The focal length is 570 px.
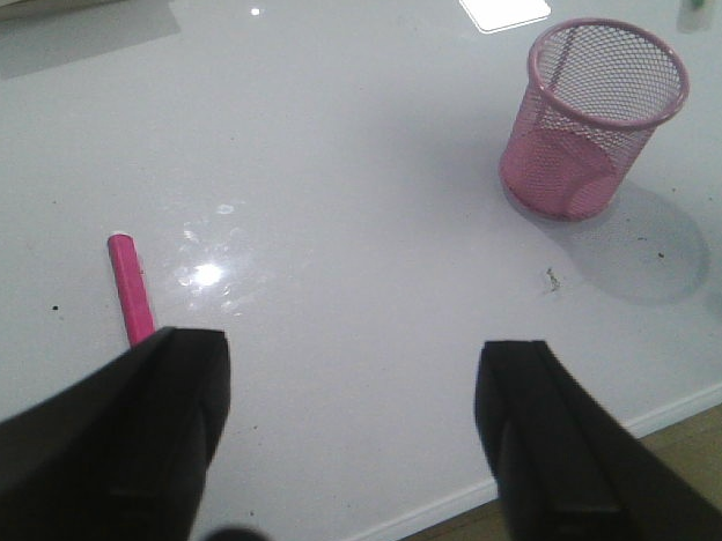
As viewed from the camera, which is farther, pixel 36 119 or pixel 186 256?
pixel 36 119

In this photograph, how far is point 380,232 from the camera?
0.384 m

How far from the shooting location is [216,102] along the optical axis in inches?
17.40

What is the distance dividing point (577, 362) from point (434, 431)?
96 mm

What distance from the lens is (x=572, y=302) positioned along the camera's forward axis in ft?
1.174

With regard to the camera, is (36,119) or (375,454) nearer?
(375,454)

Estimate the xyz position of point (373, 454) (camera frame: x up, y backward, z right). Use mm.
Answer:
(-101, -317, 7)

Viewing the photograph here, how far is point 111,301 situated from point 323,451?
0.539 feet

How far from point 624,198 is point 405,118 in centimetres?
16.7

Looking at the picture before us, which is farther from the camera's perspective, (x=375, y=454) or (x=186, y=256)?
(x=186, y=256)

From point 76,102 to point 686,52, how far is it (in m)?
0.492

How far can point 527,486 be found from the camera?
0.083 metres

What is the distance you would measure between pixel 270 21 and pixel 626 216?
33.1 centimetres

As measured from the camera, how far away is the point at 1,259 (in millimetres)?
377

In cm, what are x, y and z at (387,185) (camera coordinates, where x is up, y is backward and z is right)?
(6.1, -40.2, 1.9)

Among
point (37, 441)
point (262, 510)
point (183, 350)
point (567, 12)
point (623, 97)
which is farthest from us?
point (567, 12)

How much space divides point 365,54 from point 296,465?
12.75 inches

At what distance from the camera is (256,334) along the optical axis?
0.350 metres

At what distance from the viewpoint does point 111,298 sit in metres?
0.363

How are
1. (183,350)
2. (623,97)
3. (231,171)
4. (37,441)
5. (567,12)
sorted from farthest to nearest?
1. (567,12)
2. (231,171)
3. (623,97)
4. (183,350)
5. (37,441)

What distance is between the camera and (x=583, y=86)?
37.0 centimetres

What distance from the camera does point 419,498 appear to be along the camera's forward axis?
30.6cm

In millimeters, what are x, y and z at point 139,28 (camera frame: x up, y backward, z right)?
(209, -483, -191)
